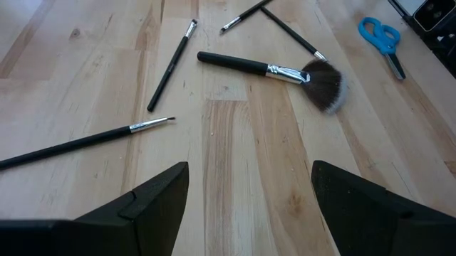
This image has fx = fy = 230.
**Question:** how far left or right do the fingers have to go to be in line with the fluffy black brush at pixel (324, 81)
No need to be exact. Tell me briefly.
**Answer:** That's 81 mm to the right.

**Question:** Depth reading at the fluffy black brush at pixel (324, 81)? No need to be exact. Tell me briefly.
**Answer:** I'd say 222 mm.

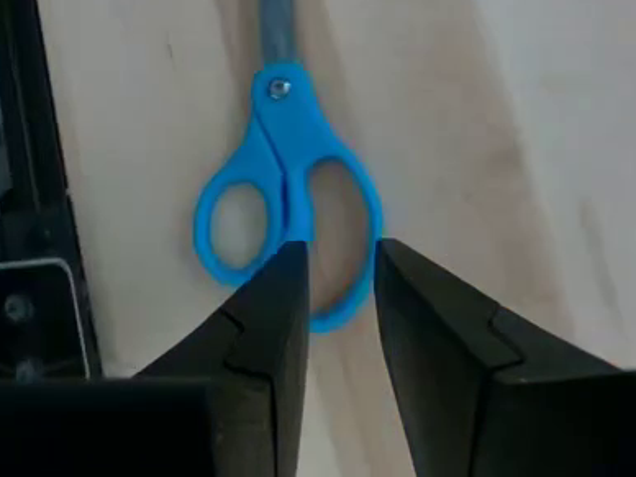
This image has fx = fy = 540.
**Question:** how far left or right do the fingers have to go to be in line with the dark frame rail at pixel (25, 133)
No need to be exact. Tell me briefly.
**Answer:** That's 105 mm to the left.

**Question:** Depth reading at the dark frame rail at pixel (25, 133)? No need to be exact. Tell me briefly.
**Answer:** I'd say 184 mm.

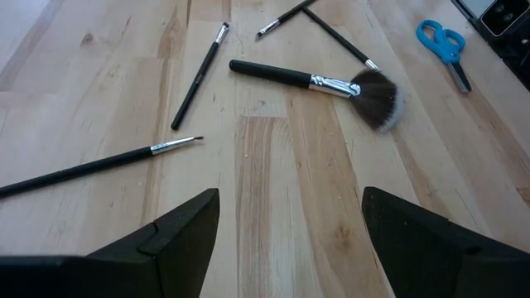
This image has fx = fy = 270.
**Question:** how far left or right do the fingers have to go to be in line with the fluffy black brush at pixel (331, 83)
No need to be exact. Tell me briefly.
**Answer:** That's 44 mm to the right.

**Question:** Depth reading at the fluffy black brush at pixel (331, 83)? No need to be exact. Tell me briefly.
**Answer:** I'd say 227 mm.

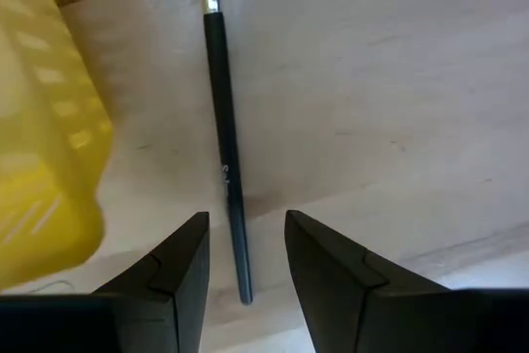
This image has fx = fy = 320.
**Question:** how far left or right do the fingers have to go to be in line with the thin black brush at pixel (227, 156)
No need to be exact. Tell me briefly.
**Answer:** That's 9 mm to the left.

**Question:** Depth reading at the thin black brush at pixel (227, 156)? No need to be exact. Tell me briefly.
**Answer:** I'd say 117 mm.

